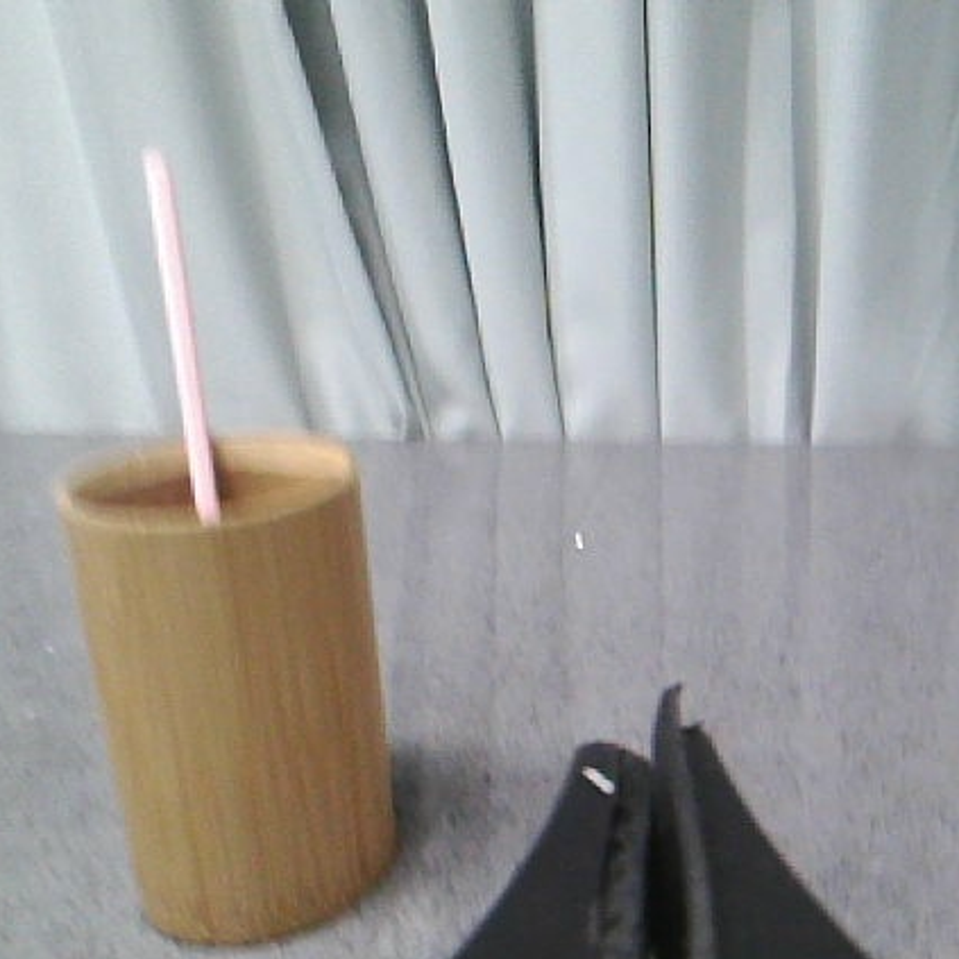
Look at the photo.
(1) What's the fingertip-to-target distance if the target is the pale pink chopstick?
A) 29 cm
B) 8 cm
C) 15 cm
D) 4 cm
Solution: A
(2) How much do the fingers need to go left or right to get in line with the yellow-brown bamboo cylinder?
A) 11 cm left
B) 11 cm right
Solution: A
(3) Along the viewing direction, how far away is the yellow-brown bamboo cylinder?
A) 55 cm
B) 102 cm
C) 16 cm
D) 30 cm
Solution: D
